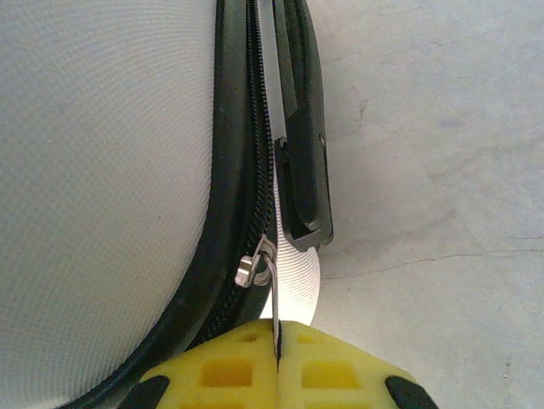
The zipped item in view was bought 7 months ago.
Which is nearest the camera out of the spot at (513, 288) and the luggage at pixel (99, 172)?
The luggage at pixel (99, 172).
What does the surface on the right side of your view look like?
It is a plain, pale grey surface with thin cracks and small marks.
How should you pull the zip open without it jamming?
Grip the pull tab firmly and draw it smoothly along the line of the teeth.
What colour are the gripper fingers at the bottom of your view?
Yellow with black parts
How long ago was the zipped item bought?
7 months ago
